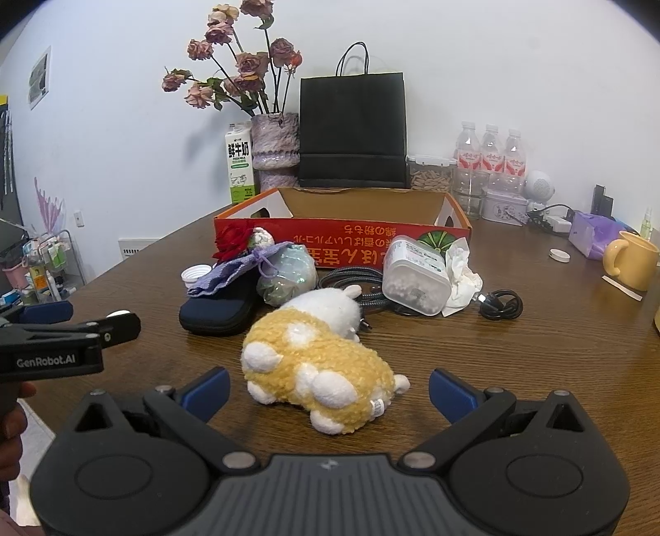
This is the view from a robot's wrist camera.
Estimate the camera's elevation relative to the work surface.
approximately 0.169 metres
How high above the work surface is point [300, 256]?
approximately 0.054 metres
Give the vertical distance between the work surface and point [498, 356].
approximately 0.000 metres
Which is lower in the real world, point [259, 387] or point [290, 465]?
point [259, 387]
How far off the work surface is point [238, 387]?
approximately 0.000 metres
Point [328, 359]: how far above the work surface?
approximately 0.052 metres
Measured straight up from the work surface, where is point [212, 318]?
approximately 0.022 metres
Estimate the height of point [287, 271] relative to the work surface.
approximately 0.048 metres
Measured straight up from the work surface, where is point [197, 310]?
approximately 0.025 metres
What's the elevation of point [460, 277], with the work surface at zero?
approximately 0.029 metres
